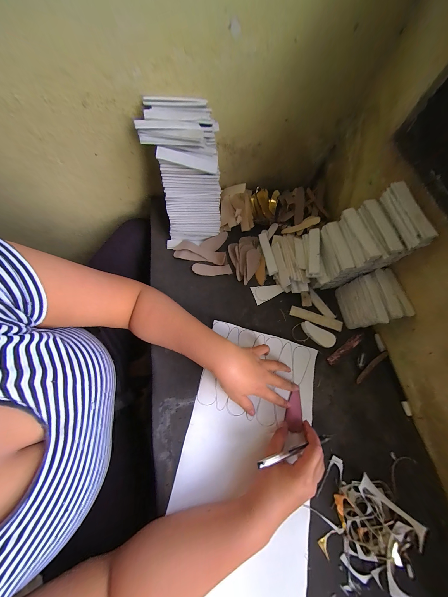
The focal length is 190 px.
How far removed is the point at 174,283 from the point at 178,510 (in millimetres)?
366

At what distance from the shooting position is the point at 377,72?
35.1 centimetres

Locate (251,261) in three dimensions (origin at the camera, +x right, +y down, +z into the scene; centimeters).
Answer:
(6.2, -8.2, 42.6)

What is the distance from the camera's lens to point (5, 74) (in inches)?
11.35

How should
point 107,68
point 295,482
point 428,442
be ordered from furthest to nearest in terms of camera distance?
1. point 428,442
2. point 107,68
3. point 295,482

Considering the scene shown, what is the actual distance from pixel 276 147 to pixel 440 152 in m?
0.289

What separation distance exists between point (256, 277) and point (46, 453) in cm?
39.7

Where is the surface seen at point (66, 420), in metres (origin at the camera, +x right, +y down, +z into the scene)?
(-0.178, 0.137, 0.216)

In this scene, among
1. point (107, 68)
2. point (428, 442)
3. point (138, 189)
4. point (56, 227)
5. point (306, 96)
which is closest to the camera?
point (107, 68)

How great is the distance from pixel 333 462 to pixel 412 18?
70.3 cm

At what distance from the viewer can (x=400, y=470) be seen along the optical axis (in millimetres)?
311

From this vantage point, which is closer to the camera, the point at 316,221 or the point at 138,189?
the point at 316,221

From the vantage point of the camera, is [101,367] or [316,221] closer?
[101,367]

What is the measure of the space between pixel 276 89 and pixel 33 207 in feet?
2.008

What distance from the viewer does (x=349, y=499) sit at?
0.293 m

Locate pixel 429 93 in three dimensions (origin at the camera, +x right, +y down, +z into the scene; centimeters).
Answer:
(30.3, -30.2, 28.2)

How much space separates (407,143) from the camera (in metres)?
0.315

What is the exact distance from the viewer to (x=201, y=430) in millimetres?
317

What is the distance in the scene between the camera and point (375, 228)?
12.97 inches

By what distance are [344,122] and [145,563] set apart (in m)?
0.809

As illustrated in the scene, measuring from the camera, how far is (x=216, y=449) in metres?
0.309

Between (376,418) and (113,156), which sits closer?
(376,418)

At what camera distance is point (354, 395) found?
35.7 centimetres
